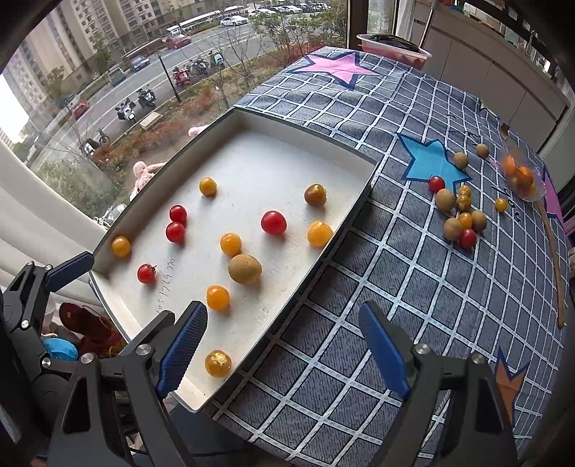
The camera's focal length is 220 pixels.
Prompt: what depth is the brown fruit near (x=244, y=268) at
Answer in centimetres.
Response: The brown fruit near (x=244, y=268) sits about 18.2 cm away.

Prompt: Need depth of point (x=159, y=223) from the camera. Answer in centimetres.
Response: It's 23.6 cm away.

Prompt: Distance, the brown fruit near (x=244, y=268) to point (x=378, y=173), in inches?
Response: I get 7.5 in.

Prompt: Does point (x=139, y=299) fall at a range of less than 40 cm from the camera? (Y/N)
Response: Y

